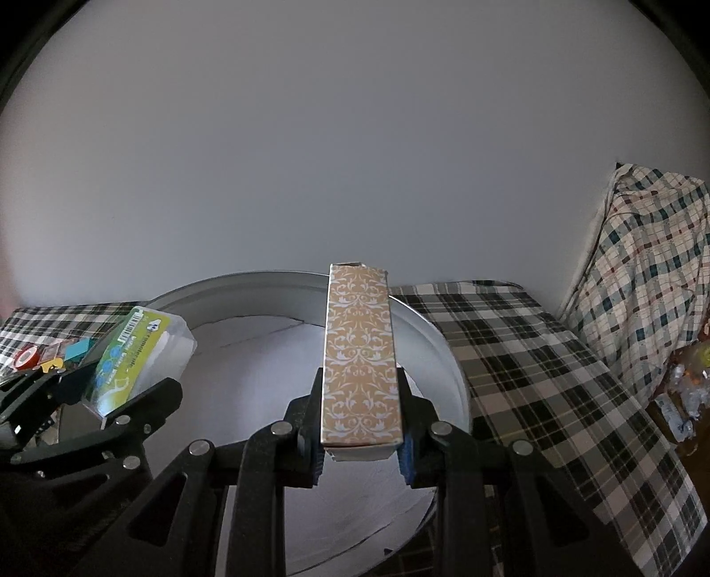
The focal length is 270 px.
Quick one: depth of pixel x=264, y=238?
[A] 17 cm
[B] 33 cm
B
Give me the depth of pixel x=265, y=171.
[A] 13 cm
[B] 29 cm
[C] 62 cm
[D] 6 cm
B
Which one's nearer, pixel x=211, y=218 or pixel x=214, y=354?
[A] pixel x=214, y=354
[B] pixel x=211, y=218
A
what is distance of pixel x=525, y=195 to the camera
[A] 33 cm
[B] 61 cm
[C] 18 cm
A
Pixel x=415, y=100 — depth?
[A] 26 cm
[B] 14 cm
A
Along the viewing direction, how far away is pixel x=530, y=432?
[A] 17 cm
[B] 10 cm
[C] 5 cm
A
